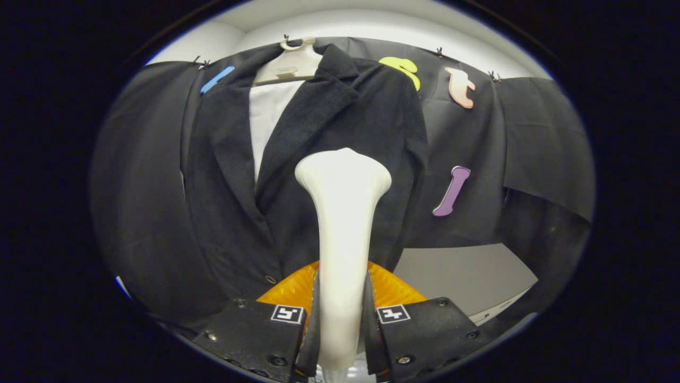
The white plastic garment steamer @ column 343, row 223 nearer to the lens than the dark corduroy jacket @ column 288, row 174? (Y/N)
Y
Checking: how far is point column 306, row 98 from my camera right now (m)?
About 0.174 m from the camera.
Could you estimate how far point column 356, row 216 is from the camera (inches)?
It's about 4.8 in away.
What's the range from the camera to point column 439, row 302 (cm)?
Maybe 6.4 cm.
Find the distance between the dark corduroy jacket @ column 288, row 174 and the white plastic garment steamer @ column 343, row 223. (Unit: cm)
Roughly 12.2 cm.
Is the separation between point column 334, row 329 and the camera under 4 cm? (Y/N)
N
